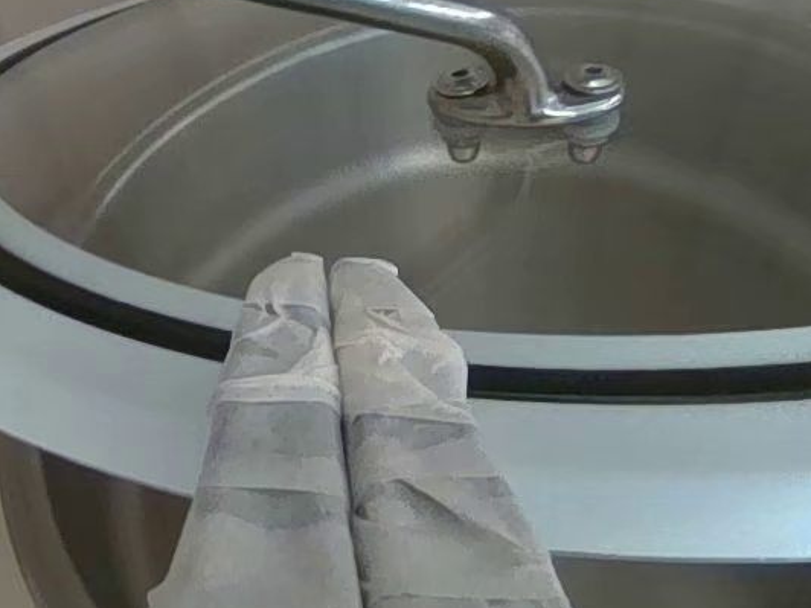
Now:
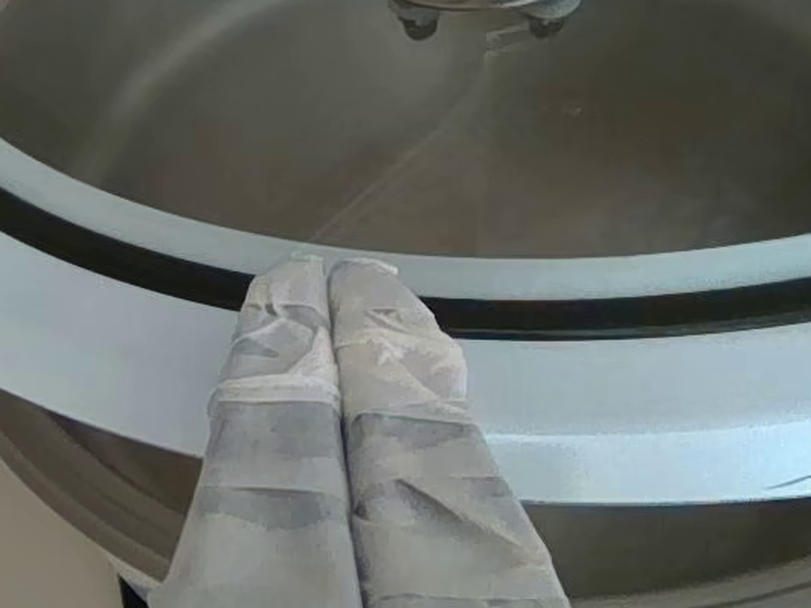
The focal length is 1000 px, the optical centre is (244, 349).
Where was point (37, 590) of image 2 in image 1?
out of view
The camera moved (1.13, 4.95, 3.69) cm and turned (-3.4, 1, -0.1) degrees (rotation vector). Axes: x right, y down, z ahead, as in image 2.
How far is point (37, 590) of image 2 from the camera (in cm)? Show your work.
Match in image 1: out of view, so can't triangulate
Depth by eye ≈ 33.4 cm
